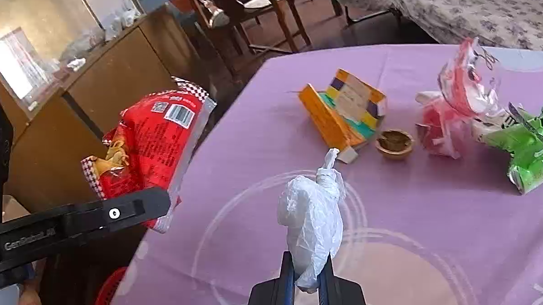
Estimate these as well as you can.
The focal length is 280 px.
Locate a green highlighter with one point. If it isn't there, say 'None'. None
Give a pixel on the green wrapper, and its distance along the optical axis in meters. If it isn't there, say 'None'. x=534, y=148, 0.141 metres
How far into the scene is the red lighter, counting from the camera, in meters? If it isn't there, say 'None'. None
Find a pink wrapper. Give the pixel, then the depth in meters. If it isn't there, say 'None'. x=452, y=117, 0.181 metres
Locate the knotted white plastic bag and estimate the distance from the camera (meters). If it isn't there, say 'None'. x=311, y=216, 0.106 metres
